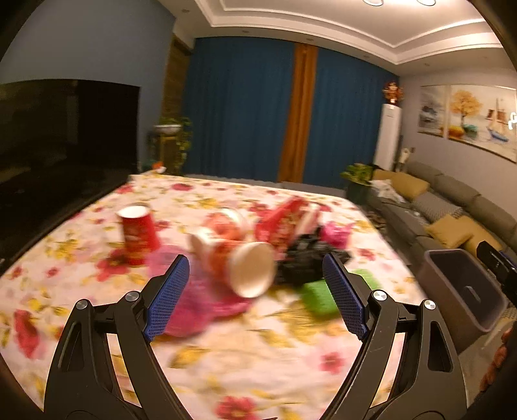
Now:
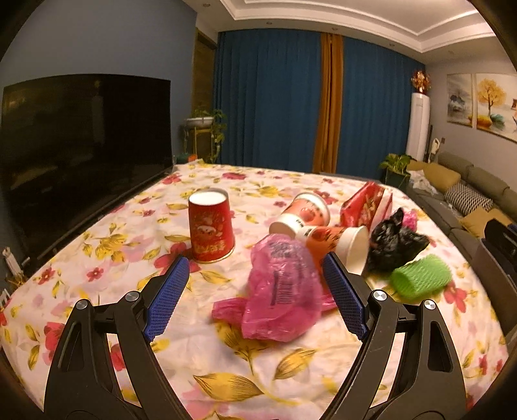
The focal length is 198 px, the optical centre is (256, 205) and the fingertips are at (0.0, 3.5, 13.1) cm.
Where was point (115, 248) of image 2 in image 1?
[69, 251]
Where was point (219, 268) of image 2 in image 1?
[143, 272]
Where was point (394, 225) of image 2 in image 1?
[311, 240]
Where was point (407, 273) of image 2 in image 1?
[317, 289]
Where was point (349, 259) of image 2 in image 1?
[243, 272]
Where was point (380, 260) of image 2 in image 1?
[291, 274]
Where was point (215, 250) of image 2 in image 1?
[141, 256]
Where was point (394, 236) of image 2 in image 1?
[308, 251]
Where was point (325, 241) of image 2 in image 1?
[225, 253]
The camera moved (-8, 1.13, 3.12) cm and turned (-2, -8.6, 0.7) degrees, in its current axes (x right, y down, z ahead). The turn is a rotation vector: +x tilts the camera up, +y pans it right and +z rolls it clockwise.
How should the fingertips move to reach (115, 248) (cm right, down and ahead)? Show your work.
Same point in image 1: (69, 251)
Lens distortion: too large to triangulate
Depth by eye ≈ 25.3 cm
Right of the camera ≈ -22.8 cm
Down from the camera ≈ 6.9 cm
Offset = (right, down, depth) − fingertips = (-22.8, 6.9, 25.3) − (0.0, 3.5, 13.1) = (-22.8, 3.4, 12.2) cm
If I closed now, would that point be between the fingertips? no
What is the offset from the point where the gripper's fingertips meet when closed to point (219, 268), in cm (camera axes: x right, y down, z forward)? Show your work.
Same point in image 1: (143, 272)
Lens distortion: too large to triangulate
Depth by eye ≈ 24.2 cm
Right of the camera ≈ -4.7 cm
Down from the camera ≈ 8.1 cm
Offset = (right, down, depth) − fingertips = (-4.7, 8.1, 24.2) − (0.0, 3.5, 13.1) = (-4.7, 4.6, 11.1) cm
If I closed now, would that point be between the fingertips? no
